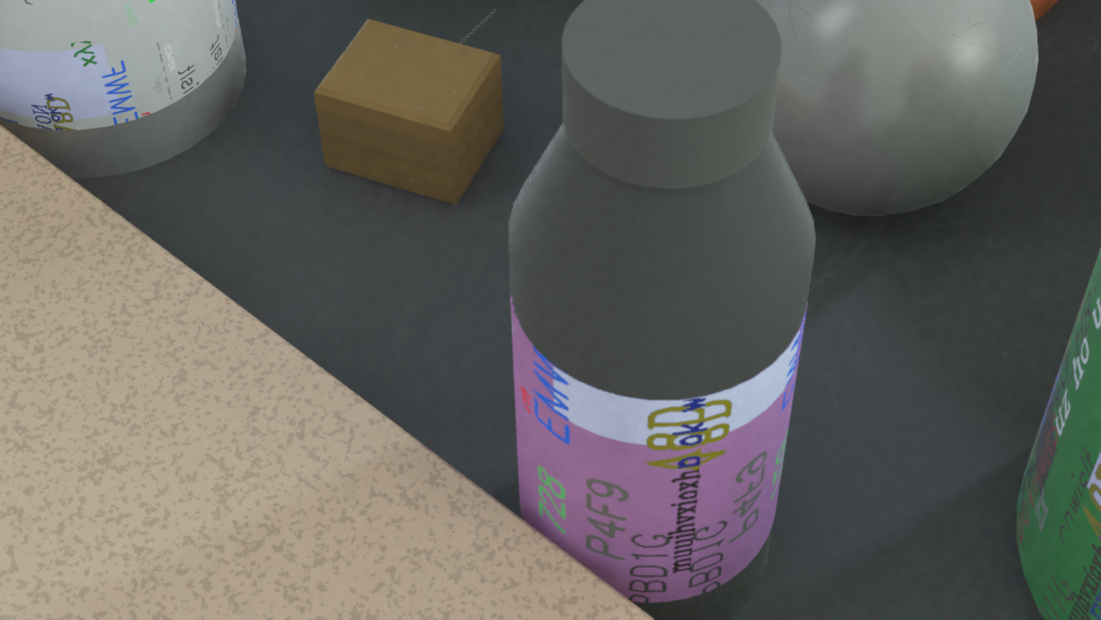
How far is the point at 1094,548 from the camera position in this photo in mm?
286

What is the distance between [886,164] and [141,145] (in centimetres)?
16.5

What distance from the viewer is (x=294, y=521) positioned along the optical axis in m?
0.300

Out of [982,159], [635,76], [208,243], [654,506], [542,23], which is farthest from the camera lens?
[542,23]

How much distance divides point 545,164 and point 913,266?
0.143 metres

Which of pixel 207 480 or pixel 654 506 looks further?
pixel 207 480

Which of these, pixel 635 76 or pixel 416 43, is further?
pixel 416 43

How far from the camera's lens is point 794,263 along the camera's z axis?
25.6cm

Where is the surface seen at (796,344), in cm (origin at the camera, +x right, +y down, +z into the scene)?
(3.8, 0.5, 27.0)

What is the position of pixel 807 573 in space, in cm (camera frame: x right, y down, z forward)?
(4.8, 4.9, 32.5)

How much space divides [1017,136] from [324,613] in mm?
203

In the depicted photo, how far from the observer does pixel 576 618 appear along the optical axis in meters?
0.287

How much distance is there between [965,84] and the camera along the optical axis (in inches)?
13.31

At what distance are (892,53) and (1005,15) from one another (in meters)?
0.027

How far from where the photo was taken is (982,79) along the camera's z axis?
1.114 feet

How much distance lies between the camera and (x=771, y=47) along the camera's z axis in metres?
0.236

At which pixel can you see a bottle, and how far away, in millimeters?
(661, 304), 247 millimeters

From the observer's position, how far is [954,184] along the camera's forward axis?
35.6 cm
